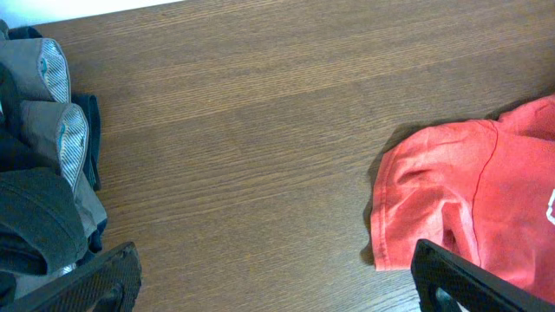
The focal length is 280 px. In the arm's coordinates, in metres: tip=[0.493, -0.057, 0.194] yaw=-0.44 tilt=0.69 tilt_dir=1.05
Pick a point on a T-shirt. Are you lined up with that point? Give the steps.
T-shirt: at (465, 185)
Spot straight below the gripper: (263, 232)
Error right in the image ≈ 0.226 m
Error up in the image ≈ 0.052 m
Image right, in the arm's axes = (cos(yaw), sin(yaw)) = (cos(-0.44), sin(-0.44)) = (0.905, -0.426)
Image up, in the arm's axes = (-sin(yaw), cos(yaw)) = (0.426, 0.905)
Move = error right × image right + error up × image up = 0.226 × (0.905, -0.426) + 0.052 × (0.426, 0.905) = (0.227, -0.049) m
Target = tip + move = (0.493, -0.057) + (0.227, -0.049) = (0.720, -0.106) m
Length of the move = √(0.227² + (-0.049)²) = 0.232 m
Lined up (within 0.02 m)? 0.232 ≥ 0.02, so no
